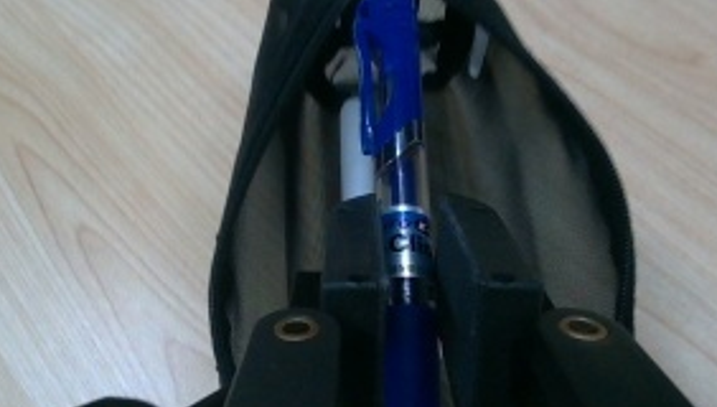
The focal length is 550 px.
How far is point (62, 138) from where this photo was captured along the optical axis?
8.86 inches

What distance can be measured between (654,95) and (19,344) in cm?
25.4

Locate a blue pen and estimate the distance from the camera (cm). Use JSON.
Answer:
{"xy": [400, 220], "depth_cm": 11.1}

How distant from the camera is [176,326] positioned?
190 mm

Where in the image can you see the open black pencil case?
[563,169]

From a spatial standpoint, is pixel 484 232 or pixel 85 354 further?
pixel 85 354

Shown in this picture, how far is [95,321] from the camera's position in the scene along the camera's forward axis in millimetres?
193

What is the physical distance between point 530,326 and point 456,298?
1.4 centimetres

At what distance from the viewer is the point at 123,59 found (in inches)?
9.45

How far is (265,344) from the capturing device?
69mm

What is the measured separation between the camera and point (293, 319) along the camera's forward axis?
0.074m

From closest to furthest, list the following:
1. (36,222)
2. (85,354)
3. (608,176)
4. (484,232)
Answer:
(484,232), (608,176), (85,354), (36,222)

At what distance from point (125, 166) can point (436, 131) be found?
0.123 metres

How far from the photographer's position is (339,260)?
82 millimetres

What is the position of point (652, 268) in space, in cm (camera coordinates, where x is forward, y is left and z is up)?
(19.0, -10.1, -2.2)

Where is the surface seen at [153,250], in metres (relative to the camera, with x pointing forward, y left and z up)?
(0.203, 0.075, -0.017)

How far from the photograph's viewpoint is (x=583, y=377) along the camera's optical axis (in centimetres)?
6.2

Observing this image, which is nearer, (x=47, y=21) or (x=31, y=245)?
(x=31, y=245)
